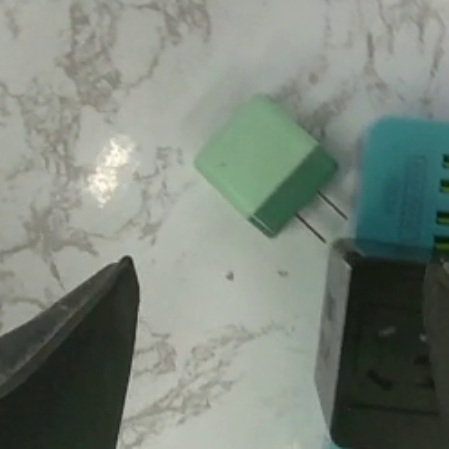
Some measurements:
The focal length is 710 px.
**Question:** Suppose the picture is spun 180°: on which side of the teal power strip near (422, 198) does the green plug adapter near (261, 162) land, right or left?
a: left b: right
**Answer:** b

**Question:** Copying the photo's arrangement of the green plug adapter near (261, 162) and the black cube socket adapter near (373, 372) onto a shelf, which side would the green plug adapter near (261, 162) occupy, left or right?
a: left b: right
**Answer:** a

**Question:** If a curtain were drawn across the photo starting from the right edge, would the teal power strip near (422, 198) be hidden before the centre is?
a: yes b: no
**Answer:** a

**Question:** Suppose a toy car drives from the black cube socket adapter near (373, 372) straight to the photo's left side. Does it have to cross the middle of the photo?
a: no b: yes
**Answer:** b

